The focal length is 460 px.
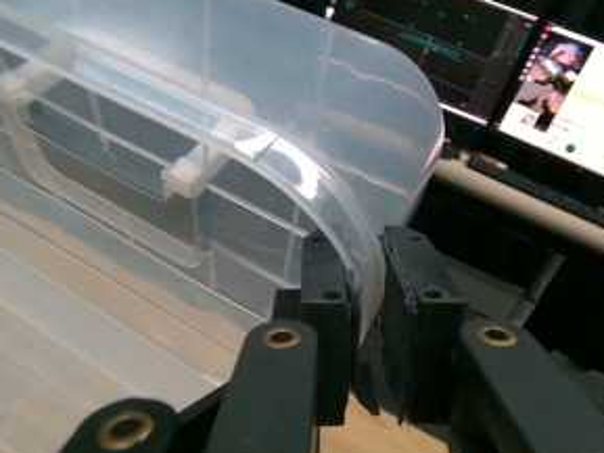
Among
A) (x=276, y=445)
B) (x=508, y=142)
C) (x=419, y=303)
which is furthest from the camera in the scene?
(x=508, y=142)

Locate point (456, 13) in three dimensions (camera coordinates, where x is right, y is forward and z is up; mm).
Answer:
(504, 1454, 693)

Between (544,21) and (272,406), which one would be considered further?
(544,21)

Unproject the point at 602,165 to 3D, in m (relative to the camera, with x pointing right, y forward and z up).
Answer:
(0.950, 1.381, 0.192)

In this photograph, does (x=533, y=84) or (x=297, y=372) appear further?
(x=533, y=84)

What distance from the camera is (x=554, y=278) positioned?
193.5 cm

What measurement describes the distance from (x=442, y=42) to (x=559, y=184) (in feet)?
2.031

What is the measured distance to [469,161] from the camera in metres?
1.330

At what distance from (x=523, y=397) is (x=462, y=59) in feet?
5.309

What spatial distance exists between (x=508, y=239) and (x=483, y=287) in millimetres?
312

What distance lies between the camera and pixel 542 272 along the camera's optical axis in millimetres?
1499

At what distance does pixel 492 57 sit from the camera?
1.448m

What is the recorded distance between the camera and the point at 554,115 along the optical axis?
1402mm

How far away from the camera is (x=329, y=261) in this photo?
0.303 ft

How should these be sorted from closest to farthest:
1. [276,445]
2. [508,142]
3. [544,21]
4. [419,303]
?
1. [276,445]
2. [419,303]
3. [544,21]
4. [508,142]

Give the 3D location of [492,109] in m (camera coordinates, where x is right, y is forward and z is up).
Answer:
(0.635, 1.485, 0.390)

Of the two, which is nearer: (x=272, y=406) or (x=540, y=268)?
(x=272, y=406)

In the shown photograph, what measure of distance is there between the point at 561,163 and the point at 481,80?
380 mm

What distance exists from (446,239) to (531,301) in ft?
1.423

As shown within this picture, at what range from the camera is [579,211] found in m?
1.260

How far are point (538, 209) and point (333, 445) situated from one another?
959 millimetres

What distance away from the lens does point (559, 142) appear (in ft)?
4.645

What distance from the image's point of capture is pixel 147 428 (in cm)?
5.4
